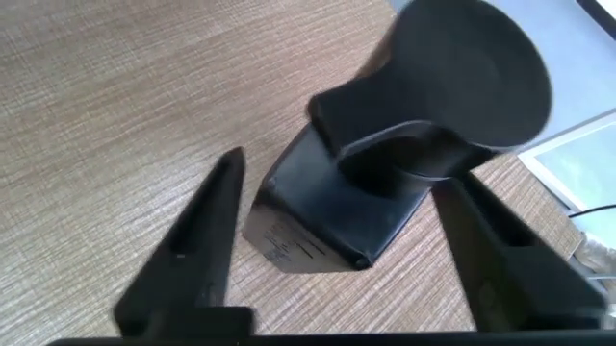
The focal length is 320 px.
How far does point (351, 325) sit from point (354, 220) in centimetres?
10.6

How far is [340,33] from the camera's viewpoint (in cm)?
22.0

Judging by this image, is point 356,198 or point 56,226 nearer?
point 356,198

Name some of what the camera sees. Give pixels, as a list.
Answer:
- stand [404, 144]

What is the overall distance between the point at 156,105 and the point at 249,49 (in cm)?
6.7

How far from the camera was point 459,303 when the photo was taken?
17.9 centimetres

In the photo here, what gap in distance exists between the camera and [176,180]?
157 millimetres

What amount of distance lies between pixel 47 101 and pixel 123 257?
87 millimetres

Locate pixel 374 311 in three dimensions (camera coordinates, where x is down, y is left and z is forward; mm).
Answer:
(75, -36, 163)

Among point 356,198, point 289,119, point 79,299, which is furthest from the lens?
point 289,119

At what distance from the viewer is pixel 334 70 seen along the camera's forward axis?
20.8cm

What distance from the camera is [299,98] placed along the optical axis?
0.19m

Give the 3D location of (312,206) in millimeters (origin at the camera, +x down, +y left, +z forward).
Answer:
(9, -1, 76)

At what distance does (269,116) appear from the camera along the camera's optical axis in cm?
18.3

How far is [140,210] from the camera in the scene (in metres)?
0.15

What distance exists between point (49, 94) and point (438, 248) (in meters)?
0.23

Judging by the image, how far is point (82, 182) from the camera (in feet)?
0.48
